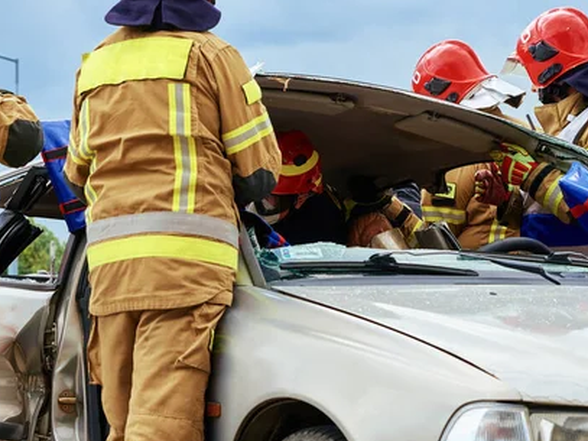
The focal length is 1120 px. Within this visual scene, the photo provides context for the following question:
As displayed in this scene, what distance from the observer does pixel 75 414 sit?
3955mm

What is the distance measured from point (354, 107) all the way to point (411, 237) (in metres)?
0.89

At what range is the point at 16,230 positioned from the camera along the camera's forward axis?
4.69m

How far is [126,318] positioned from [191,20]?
3.22 feet

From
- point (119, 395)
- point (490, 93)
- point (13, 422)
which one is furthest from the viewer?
point (490, 93)

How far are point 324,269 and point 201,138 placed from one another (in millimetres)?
567

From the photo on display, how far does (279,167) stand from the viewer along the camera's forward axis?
3639 mm

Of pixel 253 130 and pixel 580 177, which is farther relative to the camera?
pixel 580 177

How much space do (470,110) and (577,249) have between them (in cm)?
106

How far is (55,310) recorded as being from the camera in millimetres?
4127

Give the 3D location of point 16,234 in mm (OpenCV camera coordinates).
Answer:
(-1168, 61, 4686)

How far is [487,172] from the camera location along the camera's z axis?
5356 millimetres

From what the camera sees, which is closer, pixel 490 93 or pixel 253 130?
pixel 253 130

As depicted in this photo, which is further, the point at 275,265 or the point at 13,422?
the point at 13,422

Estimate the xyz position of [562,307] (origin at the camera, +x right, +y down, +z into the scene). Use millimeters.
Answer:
(733, 237, 3085)

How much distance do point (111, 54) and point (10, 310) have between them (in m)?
1.33

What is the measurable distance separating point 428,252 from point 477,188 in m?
1.75

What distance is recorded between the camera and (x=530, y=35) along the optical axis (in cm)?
603

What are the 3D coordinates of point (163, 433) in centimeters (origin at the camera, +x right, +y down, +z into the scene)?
(-37, 61, 319)

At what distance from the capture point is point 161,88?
3477mm

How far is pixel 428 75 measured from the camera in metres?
6.57

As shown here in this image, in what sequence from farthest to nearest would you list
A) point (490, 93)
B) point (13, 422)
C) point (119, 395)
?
1. point (490, 93)
2. point (13, 422)
3. point (119, 395)

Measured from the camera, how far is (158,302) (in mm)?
3299
